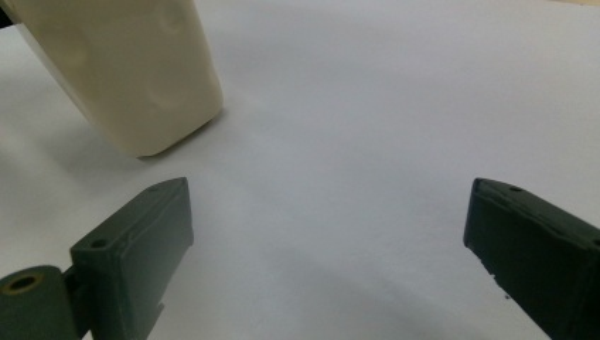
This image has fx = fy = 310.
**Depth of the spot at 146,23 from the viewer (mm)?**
156 mm

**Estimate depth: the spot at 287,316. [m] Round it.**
0.13 m

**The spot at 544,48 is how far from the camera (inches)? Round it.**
10 in

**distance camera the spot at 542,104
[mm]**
199 mm

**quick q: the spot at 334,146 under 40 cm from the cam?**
yes

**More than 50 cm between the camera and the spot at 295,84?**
no

